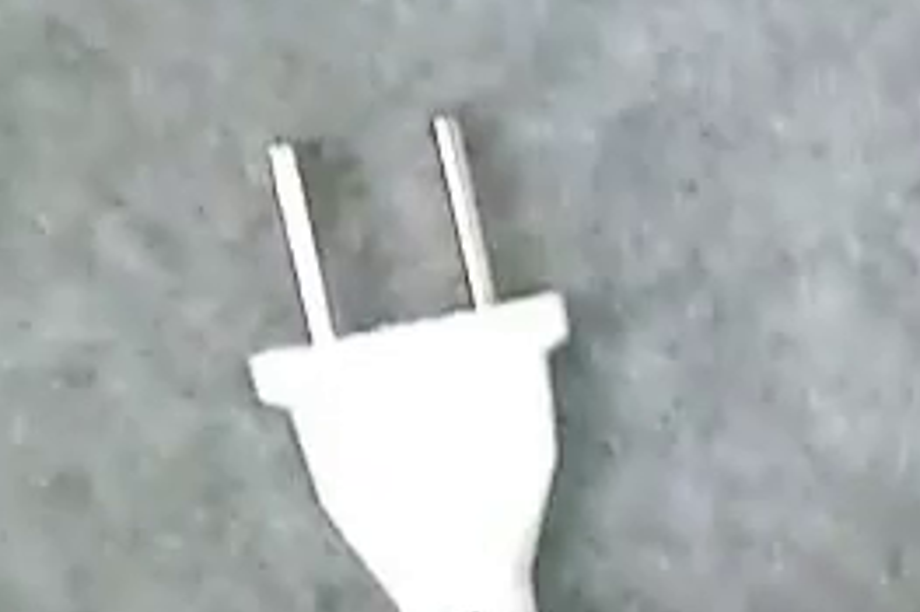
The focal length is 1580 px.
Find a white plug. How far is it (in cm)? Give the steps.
Position in the image: (428, 417)
Opposite edges: (301, 453), (553, 455)
Size in the image = √((553 - 301)² + (455 - 453)²) = 252 px
True size ≈ 2.2 cm
Depth = focal length · true size / size in the image = 1580 · 2.2 / 252 = 13.8 cm
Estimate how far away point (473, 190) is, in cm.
13.8
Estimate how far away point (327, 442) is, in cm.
13.4
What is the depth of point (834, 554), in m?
0.15
